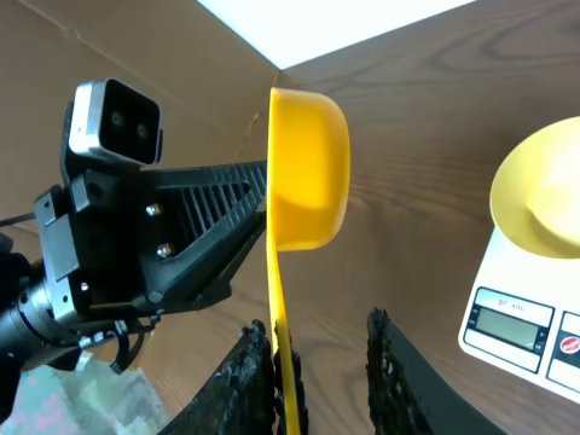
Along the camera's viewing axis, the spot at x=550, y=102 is 0.408 m out.
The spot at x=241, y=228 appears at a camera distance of 0.183 m.
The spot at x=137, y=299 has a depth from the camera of 0.188 m.
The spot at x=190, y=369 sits 0.729 m from the camera.
